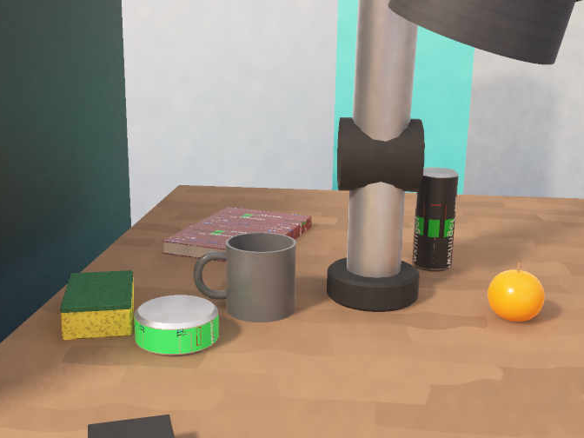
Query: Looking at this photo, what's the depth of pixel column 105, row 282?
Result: around 795 mm
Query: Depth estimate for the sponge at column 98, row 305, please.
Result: around 728 mm
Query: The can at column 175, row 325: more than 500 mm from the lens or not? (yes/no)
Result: yes
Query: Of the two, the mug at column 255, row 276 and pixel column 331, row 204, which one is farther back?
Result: pixel column 331, row 204
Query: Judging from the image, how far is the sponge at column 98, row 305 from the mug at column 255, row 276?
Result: around 166 mm
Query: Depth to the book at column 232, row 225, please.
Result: around 1098 mm
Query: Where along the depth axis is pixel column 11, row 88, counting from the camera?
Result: around 952 mm
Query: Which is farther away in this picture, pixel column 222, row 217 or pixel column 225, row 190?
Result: pixel column 225, row 190
